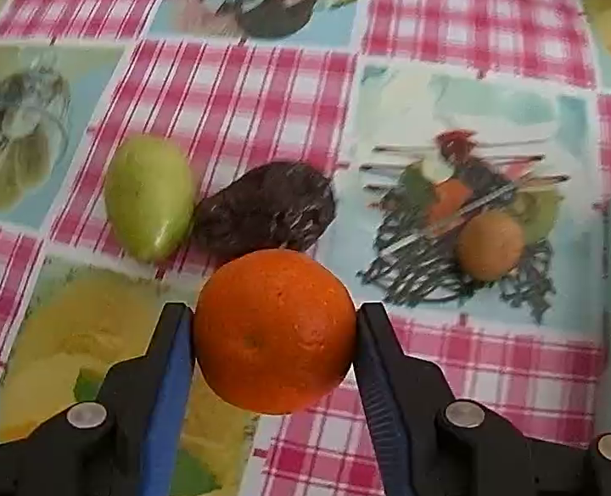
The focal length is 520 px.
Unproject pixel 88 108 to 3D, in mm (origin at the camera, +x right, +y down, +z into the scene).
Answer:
(-114, -72, 251)

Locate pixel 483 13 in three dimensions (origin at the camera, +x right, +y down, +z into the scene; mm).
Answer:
(99, -124, 251)

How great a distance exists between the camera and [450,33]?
0.246m

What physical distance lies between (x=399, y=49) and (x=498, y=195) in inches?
3.54

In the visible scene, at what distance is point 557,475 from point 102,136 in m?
0.241

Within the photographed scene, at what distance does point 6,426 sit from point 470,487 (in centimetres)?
19.9

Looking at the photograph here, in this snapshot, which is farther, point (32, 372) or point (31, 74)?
point (31, 74)

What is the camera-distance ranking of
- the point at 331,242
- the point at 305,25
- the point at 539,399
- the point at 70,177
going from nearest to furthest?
the point at 539,399 < the point at 331,242 < the point at 70,177 < the point at 305,25

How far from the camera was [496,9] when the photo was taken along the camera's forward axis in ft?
0.826

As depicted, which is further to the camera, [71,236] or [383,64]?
[383,64]

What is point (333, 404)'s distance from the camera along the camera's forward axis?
18.8 cm

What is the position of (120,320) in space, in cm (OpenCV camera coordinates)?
(-7.6, 3.2, 20.6)

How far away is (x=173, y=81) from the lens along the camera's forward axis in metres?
0.252

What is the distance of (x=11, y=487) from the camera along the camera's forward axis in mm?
63

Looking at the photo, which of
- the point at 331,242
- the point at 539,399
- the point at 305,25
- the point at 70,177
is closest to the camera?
the point at 539,399

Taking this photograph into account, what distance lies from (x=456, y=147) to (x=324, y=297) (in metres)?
0.142

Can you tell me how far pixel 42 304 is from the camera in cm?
21.0

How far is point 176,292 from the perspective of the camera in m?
0.209

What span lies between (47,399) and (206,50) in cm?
19.0

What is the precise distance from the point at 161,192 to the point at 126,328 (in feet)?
0.194

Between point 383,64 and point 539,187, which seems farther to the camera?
point 383,64

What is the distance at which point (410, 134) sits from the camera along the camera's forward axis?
229 millimetres

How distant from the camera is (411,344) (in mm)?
195
